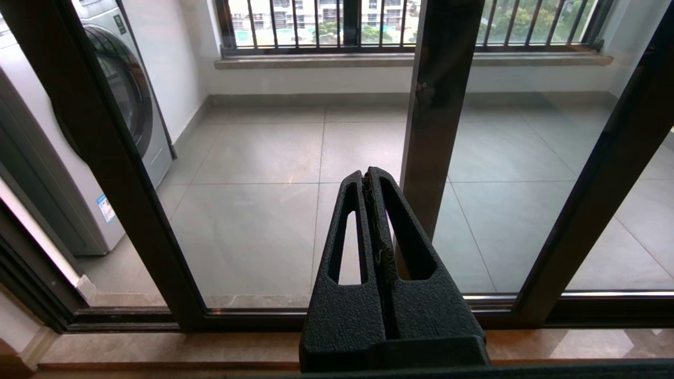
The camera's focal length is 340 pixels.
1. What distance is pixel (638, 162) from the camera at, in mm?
Somewhere near 459 millimeters.
